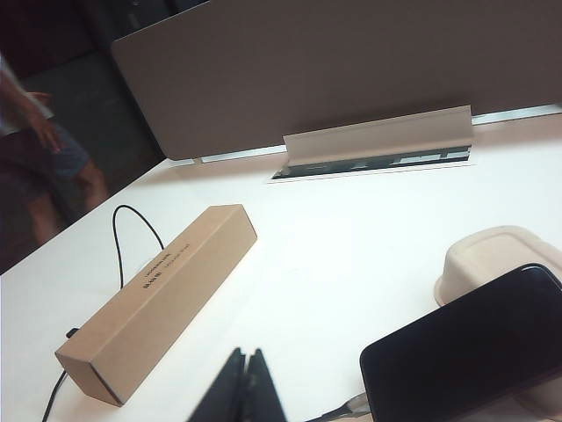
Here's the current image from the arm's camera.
### Should the phone be slid right or left to be centred horizontally, assuming the camera doesn't move?
left

### I'm trying to figure out the layout here. Is the phone on the left or the right of the cardboard box at (x=108, y=358) in the photo?
right

### Is the cardboard box at (x=108, y=358) narrower than 8 inches or not?
yes

### In comparison to the cardboard box at (x=108, y=358), how is the phone placed relative to the camera: farther or closer?
closer

